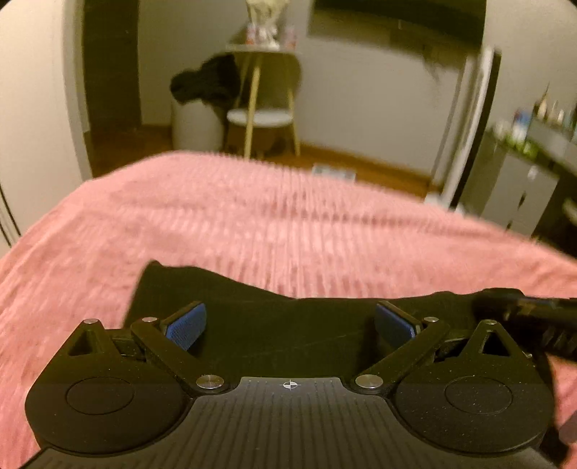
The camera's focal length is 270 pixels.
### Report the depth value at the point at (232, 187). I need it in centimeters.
34.2

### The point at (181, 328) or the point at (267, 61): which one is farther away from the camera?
point at (267, 61)

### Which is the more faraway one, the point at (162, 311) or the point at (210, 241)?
point at (210, 241)

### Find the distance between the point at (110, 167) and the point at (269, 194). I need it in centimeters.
176.6

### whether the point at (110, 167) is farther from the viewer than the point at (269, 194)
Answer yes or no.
yes

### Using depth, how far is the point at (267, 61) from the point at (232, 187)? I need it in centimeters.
152.6

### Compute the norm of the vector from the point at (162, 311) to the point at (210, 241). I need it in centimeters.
10.6

